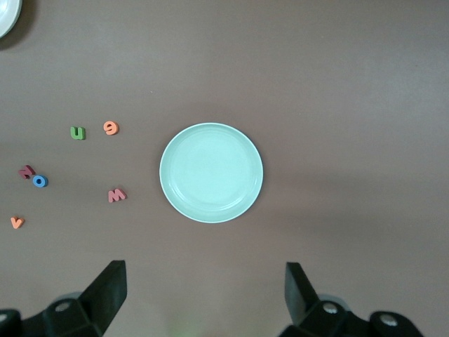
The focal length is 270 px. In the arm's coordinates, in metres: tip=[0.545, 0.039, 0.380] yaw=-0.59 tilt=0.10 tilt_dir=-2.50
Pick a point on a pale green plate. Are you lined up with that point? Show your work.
Pale green plate: pixel (211, 173)
Spot straight below the gripper: (225, 160)
Gap right in the image ≈ -0.027 m
Gap up in the image ≈ -0.028 m
Image right, in the arm's axes = (cos(yaw), sin(yaw)) = (cos(-0.59), sin(-0.59)) = (0.831, -0.556)
Image up, in the arm's axes = (-sin(yaw), cos(yaw)) = (0.556, 0.831)
Move = gap right × image right + gap up × image up = -0.027 × (0.831, -0.556) + (-0.028) × (0.556, 0.831) = (-0.038, -0.008) m
Goal = tip + move = (0.545, 0.039) + (-0.038, -0.008) = (0.507, 0.031) m
Distance to move = √((-0.038)² + (-0.008)²) = 0.039 m
Lined up (within 0.02 m)? 0.039 ≥ 0.02, so no
